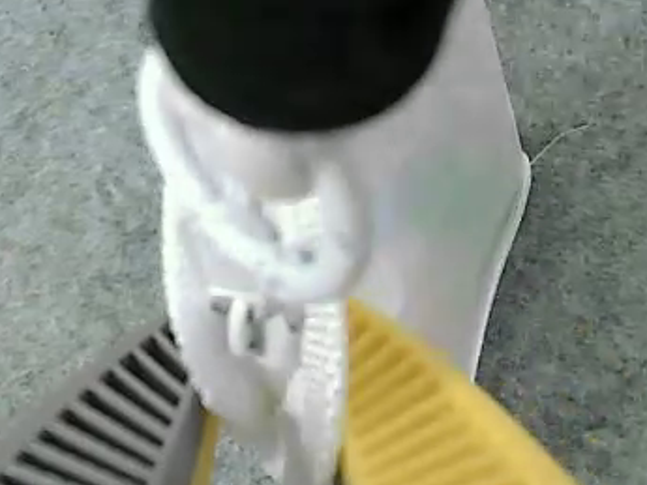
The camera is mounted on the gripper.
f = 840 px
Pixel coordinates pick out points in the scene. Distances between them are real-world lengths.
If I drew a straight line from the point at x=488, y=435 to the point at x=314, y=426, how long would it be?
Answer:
Looks like 2.1 centimetres.
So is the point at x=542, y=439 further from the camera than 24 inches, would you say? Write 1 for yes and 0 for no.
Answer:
0
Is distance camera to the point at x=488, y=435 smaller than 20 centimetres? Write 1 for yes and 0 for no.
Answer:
1
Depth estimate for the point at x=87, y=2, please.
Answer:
36.8 centimetres.
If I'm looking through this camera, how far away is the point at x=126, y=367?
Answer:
Its depth is about 10.8 centimetres.
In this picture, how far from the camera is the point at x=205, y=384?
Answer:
Approximately 10.4 centimetres.
